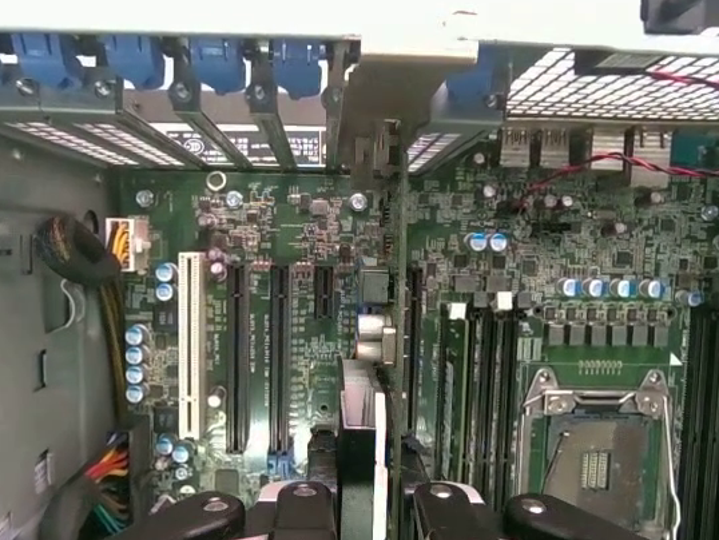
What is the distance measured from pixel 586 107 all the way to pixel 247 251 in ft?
0.505

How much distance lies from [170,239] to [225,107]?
0.381ft

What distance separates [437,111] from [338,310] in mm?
129

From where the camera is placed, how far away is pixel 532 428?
10.14 inches

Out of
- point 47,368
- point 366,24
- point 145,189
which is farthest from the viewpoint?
point 145,189

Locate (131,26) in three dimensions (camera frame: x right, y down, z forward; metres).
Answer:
(-0.042, -0.045, 0.095)

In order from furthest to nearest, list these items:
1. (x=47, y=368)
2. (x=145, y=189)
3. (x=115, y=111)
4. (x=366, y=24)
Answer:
(x=145, y=189) → (x=47, y=368) → (x=115, y=111) → (x=366, y=24)

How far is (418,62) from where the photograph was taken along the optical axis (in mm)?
101

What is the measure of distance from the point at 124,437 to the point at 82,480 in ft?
0.096

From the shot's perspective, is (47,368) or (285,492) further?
(47,368)

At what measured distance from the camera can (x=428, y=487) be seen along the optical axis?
0.362ft

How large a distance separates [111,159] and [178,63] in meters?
0.097

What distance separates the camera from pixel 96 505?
8.00 inches

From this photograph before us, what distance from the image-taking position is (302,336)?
0.818 feet

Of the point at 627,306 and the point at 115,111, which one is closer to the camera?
the point at 115,111

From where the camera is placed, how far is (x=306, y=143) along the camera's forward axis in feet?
0.608

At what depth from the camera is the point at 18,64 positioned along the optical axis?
129 mm

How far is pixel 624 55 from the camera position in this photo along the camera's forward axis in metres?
0.109

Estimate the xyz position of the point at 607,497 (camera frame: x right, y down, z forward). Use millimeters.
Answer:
(123, 113, 261)

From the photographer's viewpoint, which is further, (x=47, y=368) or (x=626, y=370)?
(x=626, y=370)

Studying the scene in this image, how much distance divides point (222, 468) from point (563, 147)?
217 millimetres

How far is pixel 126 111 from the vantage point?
0.141 metres

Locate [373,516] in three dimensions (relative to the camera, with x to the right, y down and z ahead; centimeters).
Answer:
(0.3, 5.8, 12.3)
